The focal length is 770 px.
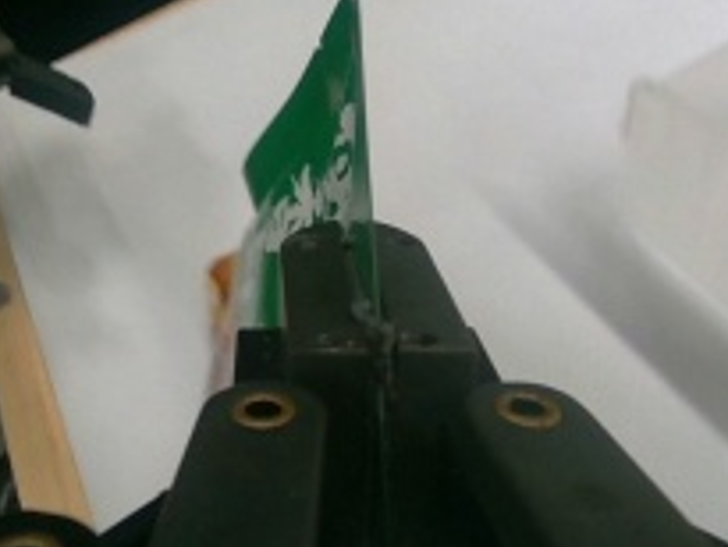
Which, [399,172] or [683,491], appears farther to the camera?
[399,172]

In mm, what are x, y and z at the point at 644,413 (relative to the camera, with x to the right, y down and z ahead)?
(96, 48, 281)

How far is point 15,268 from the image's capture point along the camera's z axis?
1.213ft

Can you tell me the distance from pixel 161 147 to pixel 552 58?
0.667 ft

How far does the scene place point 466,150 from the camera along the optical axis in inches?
14.29

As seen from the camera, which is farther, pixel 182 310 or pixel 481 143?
pixel 481 143

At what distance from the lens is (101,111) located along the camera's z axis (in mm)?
425

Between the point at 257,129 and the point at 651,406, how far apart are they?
0.225 metres

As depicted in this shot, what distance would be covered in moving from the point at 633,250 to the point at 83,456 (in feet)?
0.772

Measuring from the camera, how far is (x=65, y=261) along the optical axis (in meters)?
0.367

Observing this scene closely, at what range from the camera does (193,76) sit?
0.427 m

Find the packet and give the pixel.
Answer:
(321,150)

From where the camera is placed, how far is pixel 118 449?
305 mm

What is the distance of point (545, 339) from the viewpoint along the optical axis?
0.302m

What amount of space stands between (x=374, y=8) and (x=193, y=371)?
234 mm

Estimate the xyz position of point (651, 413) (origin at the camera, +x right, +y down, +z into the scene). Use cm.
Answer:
(9.8, 4.8, 28.0)

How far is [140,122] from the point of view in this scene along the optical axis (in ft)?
1.358

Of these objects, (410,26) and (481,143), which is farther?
(410,26)
